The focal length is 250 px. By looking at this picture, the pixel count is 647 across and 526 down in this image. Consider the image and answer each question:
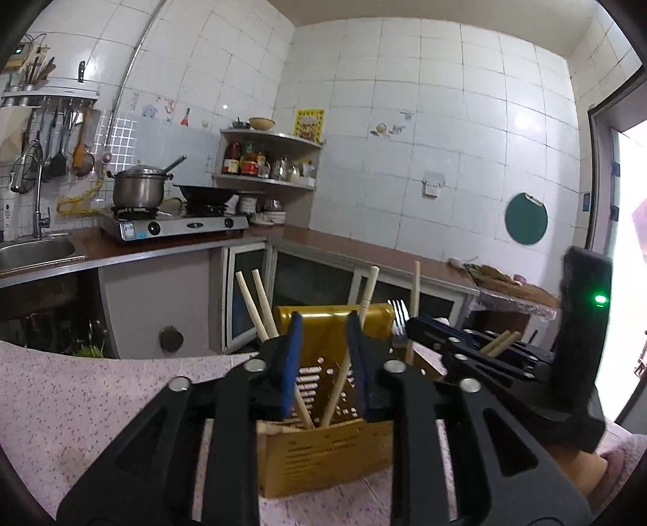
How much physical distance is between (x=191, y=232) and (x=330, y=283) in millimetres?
703

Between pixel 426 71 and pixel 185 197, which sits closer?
pixel 185 197

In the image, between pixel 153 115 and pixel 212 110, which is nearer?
pixel 153 115

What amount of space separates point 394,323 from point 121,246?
895 millimetres

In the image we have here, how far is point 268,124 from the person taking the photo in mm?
1438

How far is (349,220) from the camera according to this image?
172.0 centimetres

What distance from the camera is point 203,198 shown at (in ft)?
3.632

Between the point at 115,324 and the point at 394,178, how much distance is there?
66.58 inches

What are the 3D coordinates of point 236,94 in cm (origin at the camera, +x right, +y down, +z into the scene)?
(-62.5, -117.4, 143.6)

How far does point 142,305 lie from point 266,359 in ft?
3.129

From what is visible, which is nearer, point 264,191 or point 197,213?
point 197,213

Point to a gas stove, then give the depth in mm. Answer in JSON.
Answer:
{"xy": [174, 225], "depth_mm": 843}

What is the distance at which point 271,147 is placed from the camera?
1695mm

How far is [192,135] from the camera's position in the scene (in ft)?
4.129

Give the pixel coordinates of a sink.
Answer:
(32, 251)

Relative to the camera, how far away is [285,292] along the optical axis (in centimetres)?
138.7

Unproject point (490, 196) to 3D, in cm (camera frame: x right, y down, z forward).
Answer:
(106.5, -39.1, 130.0)

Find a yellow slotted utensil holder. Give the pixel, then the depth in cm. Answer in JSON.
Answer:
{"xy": [323, 449], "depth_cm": 13.8}

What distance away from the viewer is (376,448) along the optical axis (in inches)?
6.45

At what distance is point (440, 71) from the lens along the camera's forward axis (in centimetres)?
126.0
